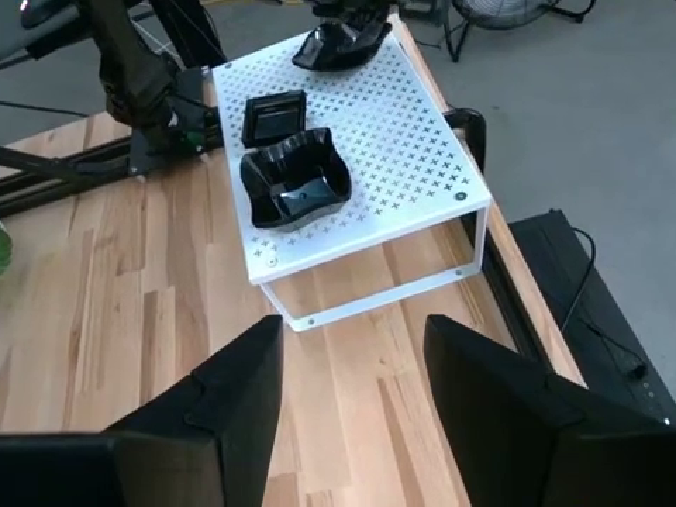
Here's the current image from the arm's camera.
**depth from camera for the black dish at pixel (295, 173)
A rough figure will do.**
43 centimetres.

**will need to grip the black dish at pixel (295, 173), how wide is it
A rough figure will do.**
9 centimetres.

